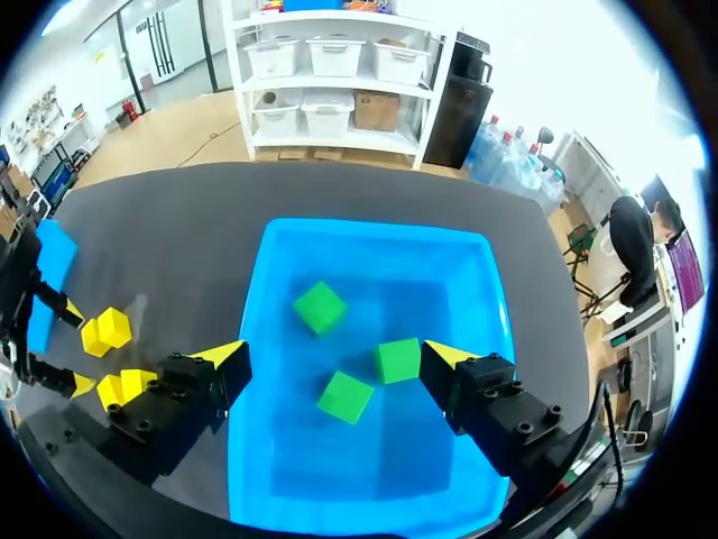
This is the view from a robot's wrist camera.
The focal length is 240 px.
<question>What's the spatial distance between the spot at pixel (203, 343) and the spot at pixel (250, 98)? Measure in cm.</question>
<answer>148.6</answer>
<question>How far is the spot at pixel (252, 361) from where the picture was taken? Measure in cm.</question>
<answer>12.0</answer>
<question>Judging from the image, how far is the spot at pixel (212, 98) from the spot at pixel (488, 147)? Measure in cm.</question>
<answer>306.8</answer>
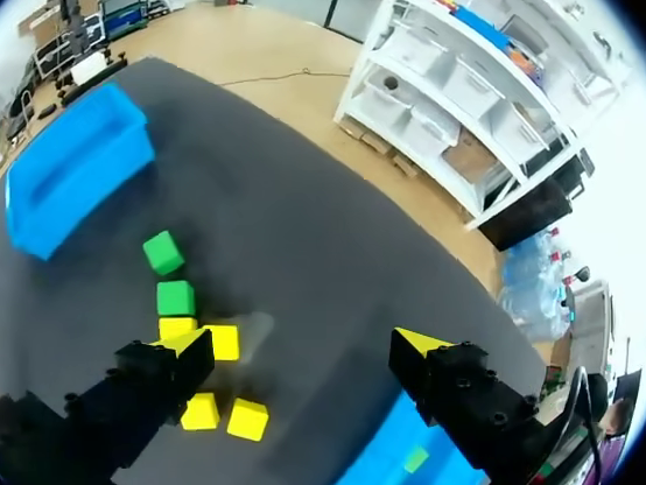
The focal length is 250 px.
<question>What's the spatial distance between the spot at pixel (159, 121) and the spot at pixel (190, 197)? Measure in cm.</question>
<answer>16.6</answer>
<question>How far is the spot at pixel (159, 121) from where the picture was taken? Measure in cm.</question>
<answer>28.0</answer>
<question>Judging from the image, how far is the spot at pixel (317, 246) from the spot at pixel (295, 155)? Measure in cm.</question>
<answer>13.1</answer>
